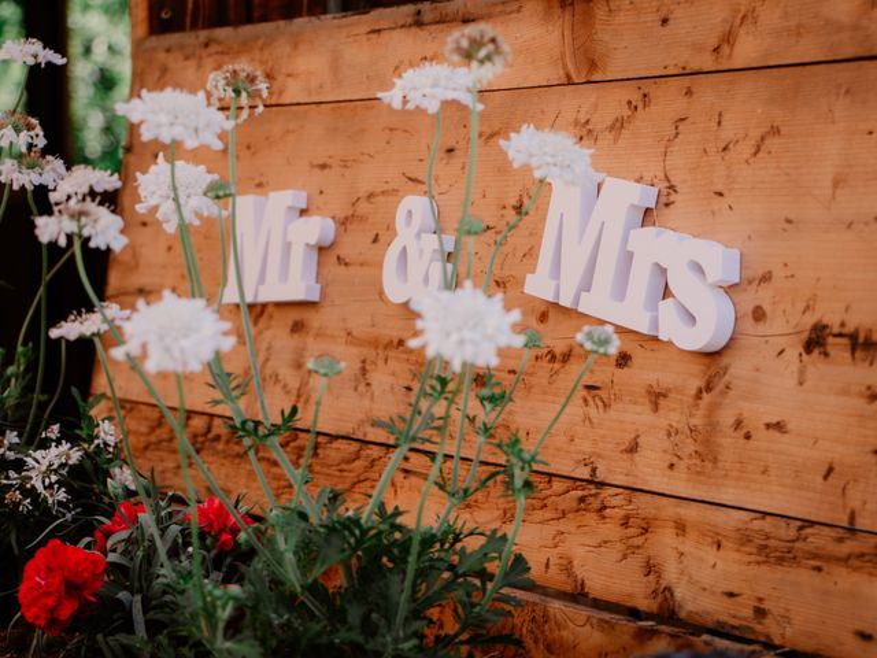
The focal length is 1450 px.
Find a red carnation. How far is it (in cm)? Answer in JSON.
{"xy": [60, 586], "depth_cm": 90.2}
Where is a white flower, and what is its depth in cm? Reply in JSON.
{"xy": [174, 335], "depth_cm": 67.7}
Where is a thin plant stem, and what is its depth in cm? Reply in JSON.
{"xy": [165, 409], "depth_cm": 75.7}
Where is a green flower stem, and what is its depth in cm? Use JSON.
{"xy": [217, 361], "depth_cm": 78.7}
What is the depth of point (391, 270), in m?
1.053
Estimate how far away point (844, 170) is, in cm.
86.3
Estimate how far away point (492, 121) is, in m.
1.031
